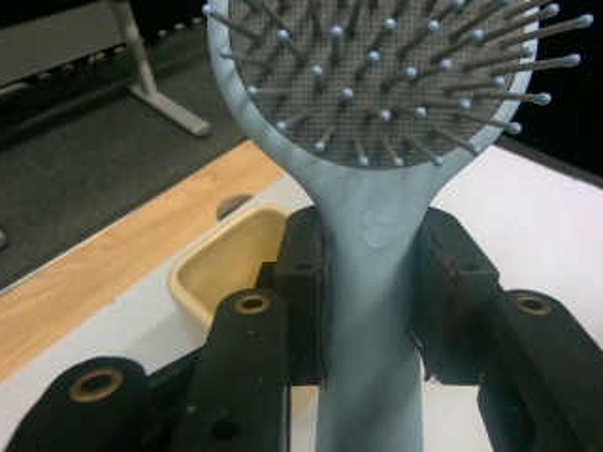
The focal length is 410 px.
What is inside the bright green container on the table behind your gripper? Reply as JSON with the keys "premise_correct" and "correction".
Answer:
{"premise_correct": false, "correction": "The container behind the gripper is pale yellow, not bright green, and its contents can't be clearly seen."}
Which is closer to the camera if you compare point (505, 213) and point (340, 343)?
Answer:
point (340, 343)
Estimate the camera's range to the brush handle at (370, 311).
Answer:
9.0 centimeters
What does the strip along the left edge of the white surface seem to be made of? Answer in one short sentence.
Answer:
It seems to be made of light-coloured wood or a wood-look laminate.
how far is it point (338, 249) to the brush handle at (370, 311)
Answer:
1.6 centimeters
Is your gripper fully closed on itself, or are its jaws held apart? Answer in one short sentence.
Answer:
The jaws are held apart, partly closed around an object between them.
